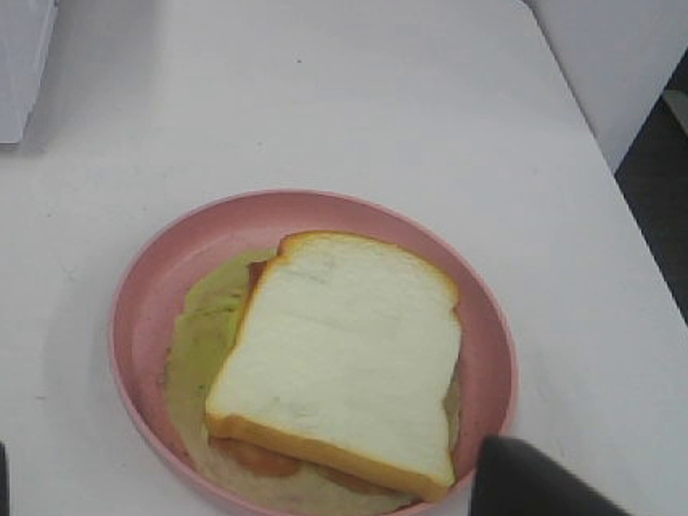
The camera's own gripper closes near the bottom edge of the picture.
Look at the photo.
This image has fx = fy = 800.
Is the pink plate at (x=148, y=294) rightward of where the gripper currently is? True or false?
false
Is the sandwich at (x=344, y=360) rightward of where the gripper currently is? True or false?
true
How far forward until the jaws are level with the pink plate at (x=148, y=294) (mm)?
310mm
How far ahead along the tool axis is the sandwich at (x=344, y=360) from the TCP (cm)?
23.6cm
